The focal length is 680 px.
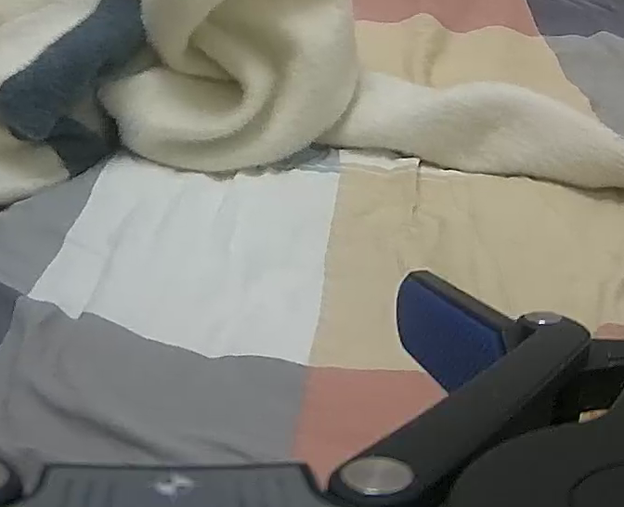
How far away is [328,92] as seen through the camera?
1.540ft

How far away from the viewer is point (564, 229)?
415mm

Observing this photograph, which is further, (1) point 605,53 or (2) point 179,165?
(1) point 605,53

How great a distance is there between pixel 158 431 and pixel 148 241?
136 millimetres

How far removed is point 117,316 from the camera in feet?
1.150

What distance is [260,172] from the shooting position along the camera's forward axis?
46.6 cm

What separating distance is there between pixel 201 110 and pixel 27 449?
10.09 inches

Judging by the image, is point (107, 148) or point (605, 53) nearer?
point (107, 148)

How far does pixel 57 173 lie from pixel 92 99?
0.181ft

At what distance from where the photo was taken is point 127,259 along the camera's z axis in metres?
0.386

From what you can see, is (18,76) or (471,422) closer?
(471,422)

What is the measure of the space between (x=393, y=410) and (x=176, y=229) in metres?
0.175

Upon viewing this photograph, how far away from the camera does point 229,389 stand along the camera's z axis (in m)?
0.323

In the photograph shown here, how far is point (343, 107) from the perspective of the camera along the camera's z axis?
1.575 ft

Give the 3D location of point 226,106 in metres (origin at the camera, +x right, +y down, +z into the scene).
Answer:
(-0.057, -0.098, 0.453)

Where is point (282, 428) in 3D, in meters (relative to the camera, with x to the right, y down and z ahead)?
(-0.011, 0.080, 0.311)

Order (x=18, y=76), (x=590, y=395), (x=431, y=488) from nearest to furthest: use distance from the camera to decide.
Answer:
1. (x=431, y=488)
2. (x=590, y=395)
3. (x=18, y=76)

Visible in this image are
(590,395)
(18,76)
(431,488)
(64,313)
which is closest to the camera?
(431,488)

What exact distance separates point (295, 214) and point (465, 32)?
1.125 ft

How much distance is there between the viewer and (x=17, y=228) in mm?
399

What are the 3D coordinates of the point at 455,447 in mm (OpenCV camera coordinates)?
(15, 21, 70)

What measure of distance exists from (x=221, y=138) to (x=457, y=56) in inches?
11.16

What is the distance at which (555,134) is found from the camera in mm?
439
